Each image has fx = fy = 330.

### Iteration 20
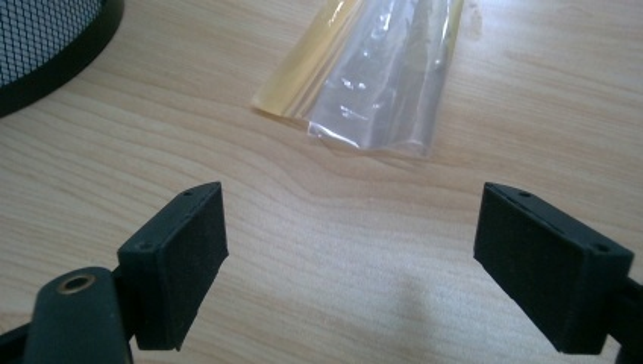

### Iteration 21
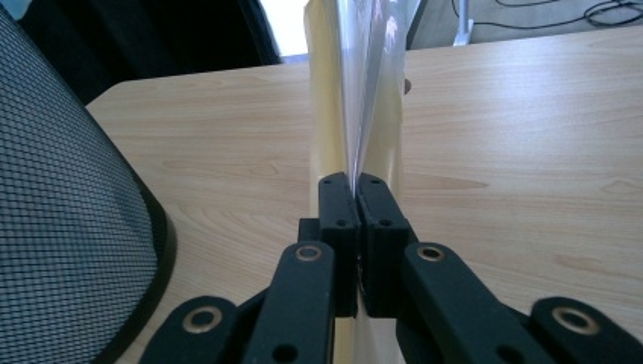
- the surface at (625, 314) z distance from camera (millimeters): 152
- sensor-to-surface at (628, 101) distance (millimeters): 241
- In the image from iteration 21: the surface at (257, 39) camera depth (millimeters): 1565
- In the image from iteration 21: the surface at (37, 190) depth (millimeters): 169
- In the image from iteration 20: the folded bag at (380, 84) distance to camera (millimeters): 178
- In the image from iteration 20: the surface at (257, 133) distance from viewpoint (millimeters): 172
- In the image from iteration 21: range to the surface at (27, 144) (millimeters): 167
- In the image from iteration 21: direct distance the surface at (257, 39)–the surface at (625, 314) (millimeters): 1654
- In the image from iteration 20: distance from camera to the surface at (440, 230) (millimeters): 143
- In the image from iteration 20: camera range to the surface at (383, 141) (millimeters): 160
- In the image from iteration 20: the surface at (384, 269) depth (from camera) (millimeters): 136
